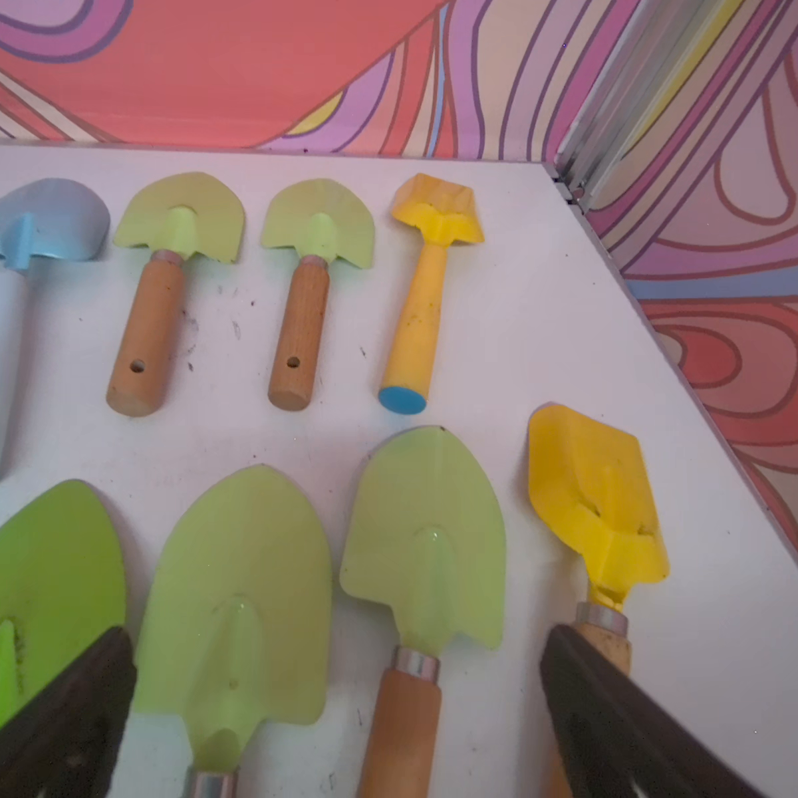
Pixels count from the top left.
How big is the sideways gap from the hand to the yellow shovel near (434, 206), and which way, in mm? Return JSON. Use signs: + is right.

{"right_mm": 63}

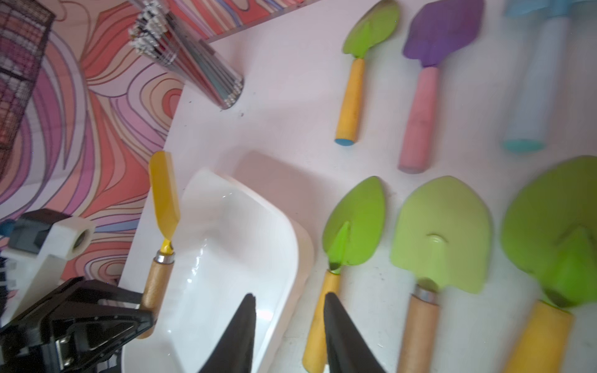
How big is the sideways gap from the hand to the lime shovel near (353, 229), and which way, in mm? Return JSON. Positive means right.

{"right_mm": 70}

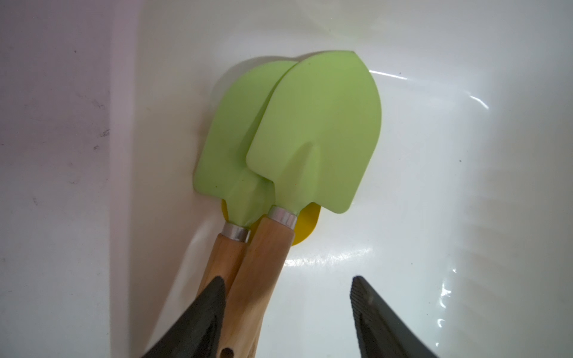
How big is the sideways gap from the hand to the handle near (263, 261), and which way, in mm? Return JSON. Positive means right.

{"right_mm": -13}

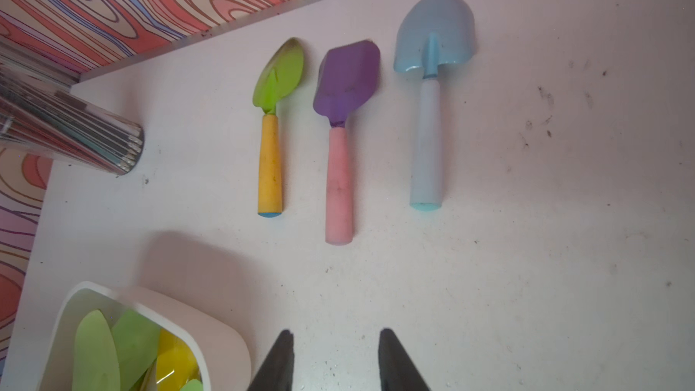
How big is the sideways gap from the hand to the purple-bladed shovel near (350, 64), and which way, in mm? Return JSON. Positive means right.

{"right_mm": 15}

